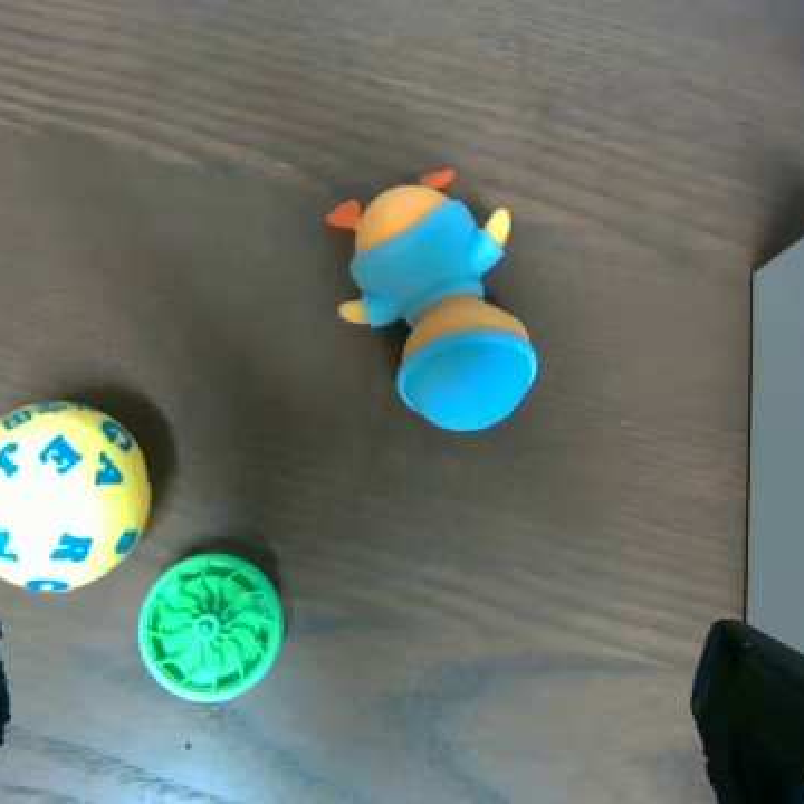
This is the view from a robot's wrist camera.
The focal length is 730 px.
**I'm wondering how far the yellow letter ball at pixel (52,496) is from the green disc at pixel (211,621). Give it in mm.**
71 mm.

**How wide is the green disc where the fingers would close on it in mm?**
52 mm.

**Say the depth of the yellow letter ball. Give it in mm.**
232 mm.

